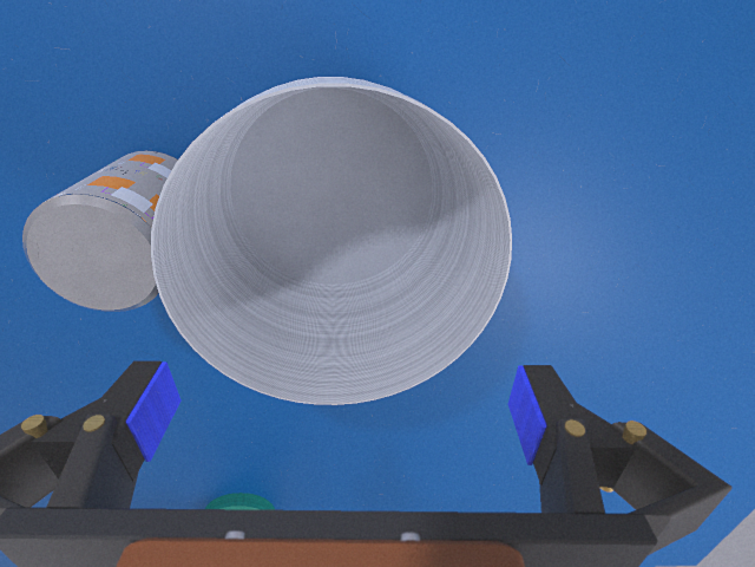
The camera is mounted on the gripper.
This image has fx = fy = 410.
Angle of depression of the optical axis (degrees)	59
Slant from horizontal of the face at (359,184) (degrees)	0
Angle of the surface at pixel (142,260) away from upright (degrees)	90
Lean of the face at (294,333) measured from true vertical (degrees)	4
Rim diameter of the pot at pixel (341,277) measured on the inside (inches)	7.4
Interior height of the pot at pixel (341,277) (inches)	5.3
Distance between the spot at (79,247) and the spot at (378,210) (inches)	8.2
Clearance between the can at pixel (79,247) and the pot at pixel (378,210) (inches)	0.2
